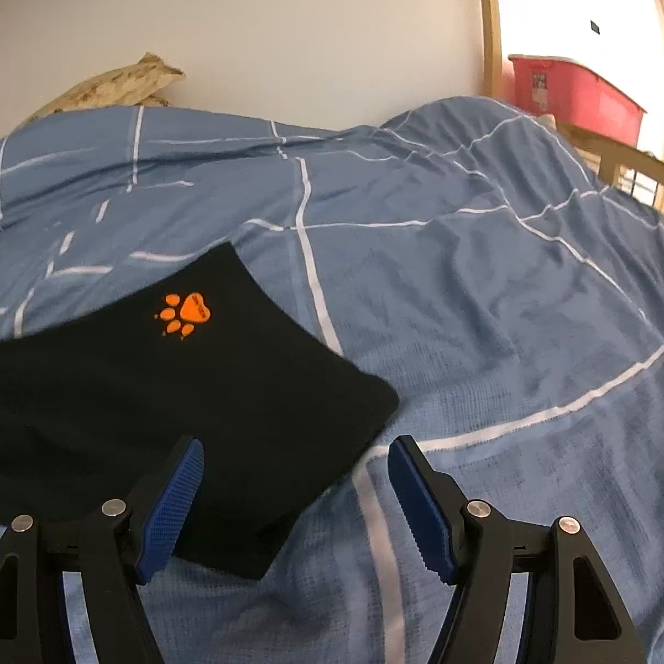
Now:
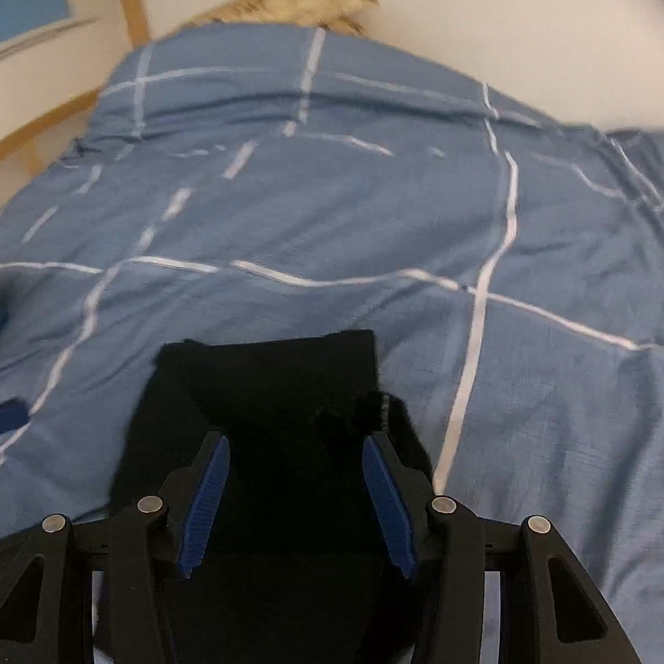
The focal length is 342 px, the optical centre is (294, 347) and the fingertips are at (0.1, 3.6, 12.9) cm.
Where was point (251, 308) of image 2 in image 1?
[150, 278]
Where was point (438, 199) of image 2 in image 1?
[254, 191]
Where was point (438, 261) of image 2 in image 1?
[265, 215]
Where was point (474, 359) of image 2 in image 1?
[309, 253]
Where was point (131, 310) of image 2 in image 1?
[53, 316]
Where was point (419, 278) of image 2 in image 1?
[256, 223]
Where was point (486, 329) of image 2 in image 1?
[311, 240]
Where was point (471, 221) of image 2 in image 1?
[280, 192]
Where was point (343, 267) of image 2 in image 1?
[203, 240]
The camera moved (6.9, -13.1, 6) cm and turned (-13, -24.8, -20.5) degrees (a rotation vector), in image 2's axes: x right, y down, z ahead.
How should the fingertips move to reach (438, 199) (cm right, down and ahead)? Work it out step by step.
Same point in image 1: (254, 191)
Lens distortion: significant, but it mostly cancels in the depth
With the camera's turn undone = (254, 191) rotated by (13, 24.8, 20.5) degrees = (500, 89)
Shift in y = 89 - 199 = -110 px
Pixels from centre = 89 - 347 = -258 px
Depth = (focal length * move down - pixels from centre * move ahead) / shift = (342 * (-13.1) - (-258) * 6) / (-110) = (-4480.2 - (-1548)) / (-110) = -2932.2 / (-110) = 26.7 cm
Right of the camera ~ 12.9 cm
Down from the camera ~ -13.2 cm
From the fingertips = (right, down, depth) - fingertips = (12.9, -13.2, 26.7) - (0.1, 3.6, 12.9) = (12.8, -16.8, 13.8) cm
Between the fingers? no
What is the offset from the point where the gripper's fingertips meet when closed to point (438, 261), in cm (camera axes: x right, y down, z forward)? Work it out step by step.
Same point in image 1: (265, 215)
Lens distortion: significant, but it mostly cancels in the depth
With the camera's turn undone = (265, 215) rotated by (13, 24.8, 20.5) degrees = (501, 124)
Shift in y = 124 - 261 = -137 px
Pixels from centre = 124 - 347 = -223 px
Depth = (focal length * move down - pixels from centre * move ahead) / shift = (342 * (-13.1) - (-223) * 6) / (-137) = (-4480.2 - (-1338)) / (-137) = -3142.2 / (-137) = 22.9 cm
Right of the camera ~ 10.6 cm
Down from the camera ~ -6.3 cm
From the fingertips = (right, down, depth) - fingertips = (10.6, -6.3, 22.9) - (0.1, 3.6, 12.9) = (10.5, -9.9, 10.0) cm
Between the fingers? no
